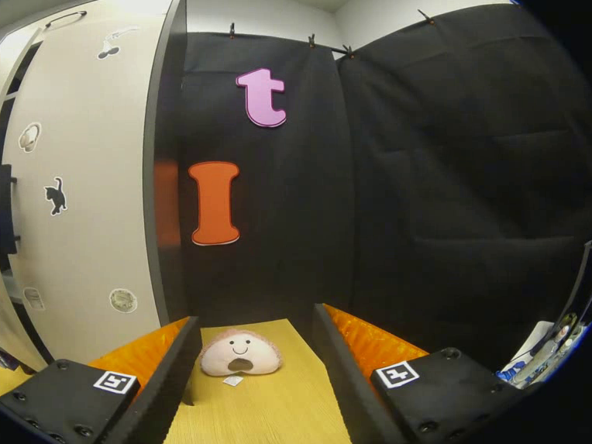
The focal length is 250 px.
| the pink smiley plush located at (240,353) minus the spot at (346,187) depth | -16.6 inches |
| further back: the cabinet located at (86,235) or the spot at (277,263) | the spot at (277,263) |
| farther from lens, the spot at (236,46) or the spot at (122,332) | the spot at (236,46) |
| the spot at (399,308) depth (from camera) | 31.7 inches |
